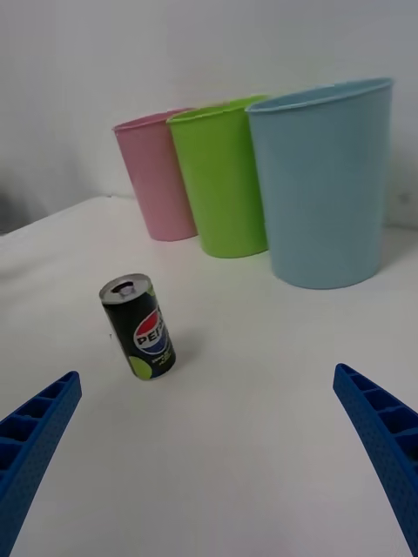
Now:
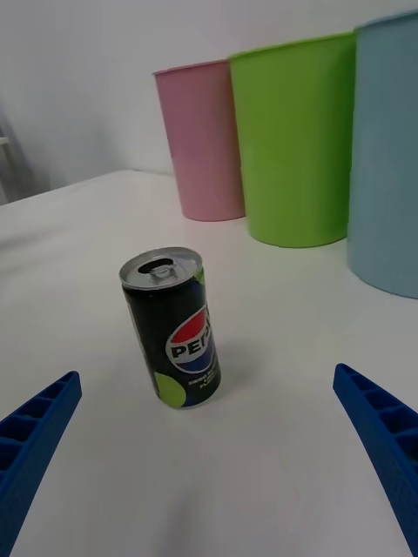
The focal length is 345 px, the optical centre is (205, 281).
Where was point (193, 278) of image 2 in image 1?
[146, 292]
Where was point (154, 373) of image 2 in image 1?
[129, 357]
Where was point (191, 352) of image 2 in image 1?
[150, 340]
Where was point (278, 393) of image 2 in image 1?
[213, 362]
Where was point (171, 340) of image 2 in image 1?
[136, 333]
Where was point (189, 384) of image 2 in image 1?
[152, 362]
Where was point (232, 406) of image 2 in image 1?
[183, 373]
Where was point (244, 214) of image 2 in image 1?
[196, 233]
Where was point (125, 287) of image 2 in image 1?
[103, 303]
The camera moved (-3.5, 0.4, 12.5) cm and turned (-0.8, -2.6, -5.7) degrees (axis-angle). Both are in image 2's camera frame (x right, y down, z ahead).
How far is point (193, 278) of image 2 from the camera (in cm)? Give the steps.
Same point in image 1: (146, 292)
Lens distortion: small
Without the rotation = (146, 292) rotated by (0.8, 2.6, 5.7) degrees = (161, 282)
Disparity in x = 161 - 193 = -32 px
Pixels from centre = 161 - 205 = -44 px
Depth = (focal length * move right - pixels from centre * move ahead) / disparity = (345 * (-3.5) - (-44) * 12.5) / (-32) = (-1207.5 - (-550)) / (-32) = -657.5 / (-32) = 20.5 cm
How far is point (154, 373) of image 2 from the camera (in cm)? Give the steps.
Same point in image 1: (129, 357)
Lens distortion: small
Without the rotation = (129, 357) rotated by (0.8, 2.6, 5.7) degrees = (139, 344)
Disparity in y = 344 - 373 = -29 px
Pixels from centre = 344 - 281 = 63 px
Depth = (focal length * move down - pixels from centre * move ahead) / disparity = (345 * 0.4 - 63 * 12.5) / (-29) = (138 - 787.5) / (-29) = -649.5 / (-29) = 22.4 cm
